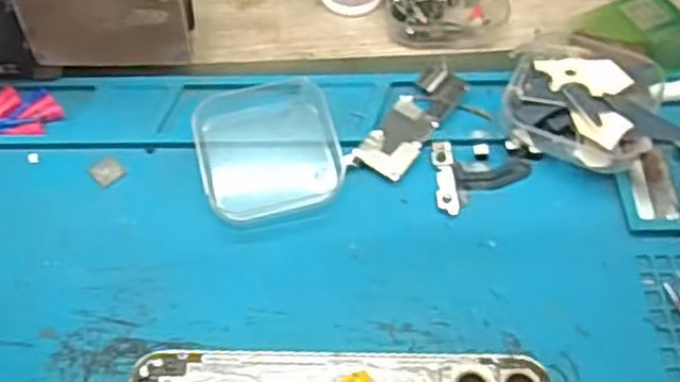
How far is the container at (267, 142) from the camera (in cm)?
35.6
